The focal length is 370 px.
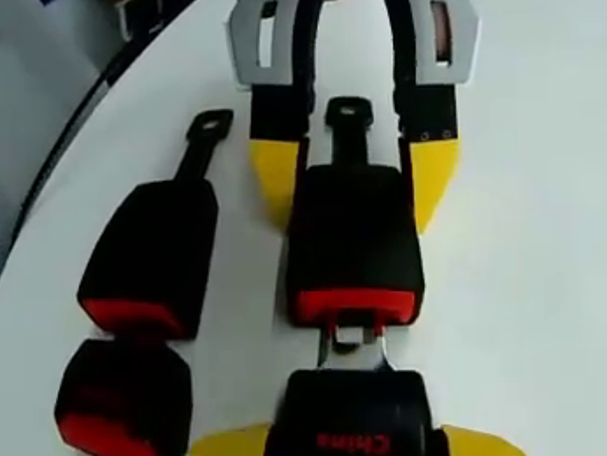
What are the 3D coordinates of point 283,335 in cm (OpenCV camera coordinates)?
(-0.9, 4.5, 15.3)

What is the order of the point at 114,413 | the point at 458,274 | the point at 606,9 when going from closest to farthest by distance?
the point at 114,413, the point at 458,274, the point at 606,9

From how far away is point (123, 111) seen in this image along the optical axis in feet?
0.90

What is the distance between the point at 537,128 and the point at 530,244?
11.3 centimetres

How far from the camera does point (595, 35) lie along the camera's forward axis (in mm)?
373

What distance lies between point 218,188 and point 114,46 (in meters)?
1.83

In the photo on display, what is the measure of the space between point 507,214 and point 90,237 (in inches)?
9.42

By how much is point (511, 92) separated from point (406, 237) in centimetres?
20.7

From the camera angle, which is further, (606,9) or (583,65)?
(606,9)

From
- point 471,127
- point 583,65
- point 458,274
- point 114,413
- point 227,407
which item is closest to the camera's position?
point 114,413

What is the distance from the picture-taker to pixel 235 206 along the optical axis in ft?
0.65

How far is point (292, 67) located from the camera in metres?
0.14

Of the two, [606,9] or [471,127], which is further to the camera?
[606,9]

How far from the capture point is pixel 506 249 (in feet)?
0.56

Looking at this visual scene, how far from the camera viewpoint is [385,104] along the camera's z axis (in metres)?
0.25

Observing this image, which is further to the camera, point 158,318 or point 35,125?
point 35,125

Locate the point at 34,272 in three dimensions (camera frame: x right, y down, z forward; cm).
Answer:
(-16.7, 2.4, 18.5)

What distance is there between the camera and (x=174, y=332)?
14.2cm

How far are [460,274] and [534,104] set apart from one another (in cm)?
18.5

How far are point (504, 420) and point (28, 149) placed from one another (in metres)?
0.36

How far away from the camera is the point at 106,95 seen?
0.30 metres

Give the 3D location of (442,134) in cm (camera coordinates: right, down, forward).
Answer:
(5.7, -4.0, 14.5)

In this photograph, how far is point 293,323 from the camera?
153 mm
